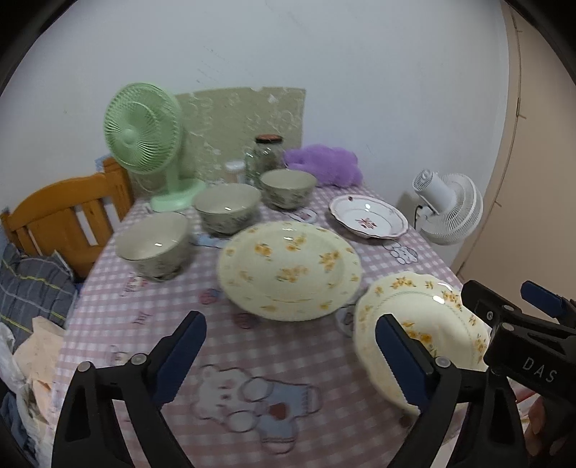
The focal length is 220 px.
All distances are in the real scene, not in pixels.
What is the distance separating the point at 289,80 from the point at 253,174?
29.8cm

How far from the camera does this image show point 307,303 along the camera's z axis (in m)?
0.256

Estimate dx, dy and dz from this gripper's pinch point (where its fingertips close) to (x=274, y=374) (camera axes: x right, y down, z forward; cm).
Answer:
(-1.7, 10.0, 8.6)

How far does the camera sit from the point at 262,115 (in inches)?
21.11

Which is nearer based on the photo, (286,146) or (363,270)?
(363,270)

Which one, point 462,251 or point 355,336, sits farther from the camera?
point 462,251

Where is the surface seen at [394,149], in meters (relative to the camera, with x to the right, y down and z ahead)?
(0.371, -0.364, 0.672)

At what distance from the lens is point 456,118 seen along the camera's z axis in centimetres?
60.4

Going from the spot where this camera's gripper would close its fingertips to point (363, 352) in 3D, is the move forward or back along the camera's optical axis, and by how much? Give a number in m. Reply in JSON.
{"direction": "forward", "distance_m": 0.077}

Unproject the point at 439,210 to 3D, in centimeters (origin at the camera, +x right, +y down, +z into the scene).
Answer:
(52.1, -14.3, 63.7)

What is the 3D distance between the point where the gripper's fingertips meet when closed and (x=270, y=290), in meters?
0.175

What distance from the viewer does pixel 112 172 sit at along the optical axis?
475mm

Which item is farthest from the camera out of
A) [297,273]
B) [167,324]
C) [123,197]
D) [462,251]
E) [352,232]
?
[462,251]

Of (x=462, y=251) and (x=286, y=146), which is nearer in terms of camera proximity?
(x=286, y=146)

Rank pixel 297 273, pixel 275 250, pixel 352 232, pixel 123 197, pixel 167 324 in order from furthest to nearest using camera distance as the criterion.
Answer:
1. pixel 123 197
2. pixel 352 232
3. pixel 275 250
4. pixel 297 273
5. pixel 167 324

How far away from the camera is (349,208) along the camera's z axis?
1.610 ft

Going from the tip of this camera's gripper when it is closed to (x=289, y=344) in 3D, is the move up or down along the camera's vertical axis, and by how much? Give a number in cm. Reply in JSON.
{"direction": "down", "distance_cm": 7.5}

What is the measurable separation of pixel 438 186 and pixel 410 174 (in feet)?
0.642

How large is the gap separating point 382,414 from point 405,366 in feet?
0.557

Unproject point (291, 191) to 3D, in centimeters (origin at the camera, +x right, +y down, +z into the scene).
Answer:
(0.2, -11.8, 42.3)

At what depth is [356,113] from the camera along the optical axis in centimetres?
57.4

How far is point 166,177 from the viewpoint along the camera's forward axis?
0.483 m

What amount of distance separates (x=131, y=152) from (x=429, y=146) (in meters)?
0.966

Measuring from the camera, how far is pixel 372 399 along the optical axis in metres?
0.191

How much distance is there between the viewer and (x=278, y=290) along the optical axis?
30.4cm

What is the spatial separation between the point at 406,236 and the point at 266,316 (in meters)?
0.361

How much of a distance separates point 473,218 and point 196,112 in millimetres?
903
